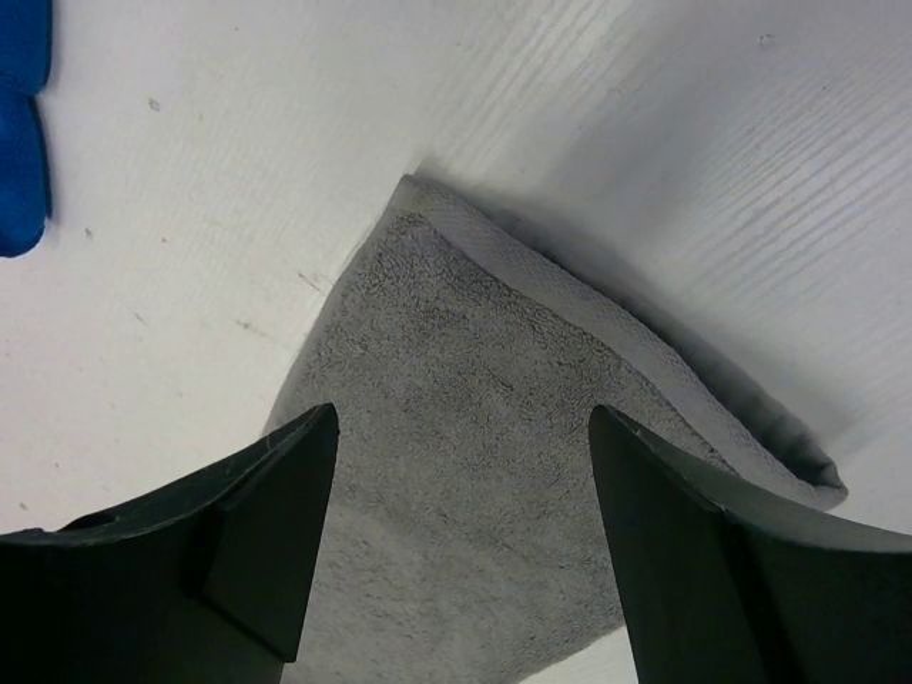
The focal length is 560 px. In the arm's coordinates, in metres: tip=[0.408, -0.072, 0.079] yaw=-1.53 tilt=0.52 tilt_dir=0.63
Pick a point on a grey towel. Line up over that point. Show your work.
Grey towel: at (463, 356)
Spot straight below the gripper: (518, 323)
Gap right in the image ≈ -0.021 m
Gap up in the image ≈ -0.017 m
Image right, in the arm's axes = (cos(yaw), sin(yaw)) = (cos(-1.53), sin(-1.53)) = (0.041, -0.999)
Image up, in the arm's axes = (-sin(yaw), cos(yaw)) = (0.999, 0.041)
Move = gap right × image right + gap up × image up = -0.021 × (0.041, -0.999) + (-0.017) × (0.999, 0.041) = (-0.018, 0.020) m
Target = tip + move = (0.408, -0.072) + (-0.018, 0.020) = (0.390, -0.052) m
Distance to move = √((-0.018)² + 0.020²) = 0.027 m
Lined up to begin with (within 0.02 m)? 0.027 ≥ 0.02, so no
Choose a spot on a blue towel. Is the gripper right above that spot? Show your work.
Blue towel: at (26, 164)
Spot straight below the gripper: (518, 323)
Gap right in the image ≈ -0.200 m
Gap up in the image ≈ 0.051 m
Image right, in the arm's axes = (cos(yaw), sin(yaw)) = (cos(-1.53), sin(-1.53)) = (0.041, -0.999)
Image up, in the arm's axes = (-sin(yaw), cos(yaw)) = (0.999, 0.041)
Move = gap right × image right + gap up × image up = -0.200 × (0.041, -0.999) + 0.051 × (0.999, 0.041) = (0.043, 0.202) m
Target = tip + move = (0.408, -0.072) + (0.043, 0.202) = (0.451, 0.130) m
Distance to move = √(0.043² + 0.202²) = 0.207 m
Lined up (within 0.02 m)? 0.207 ≥ 0.02, so no
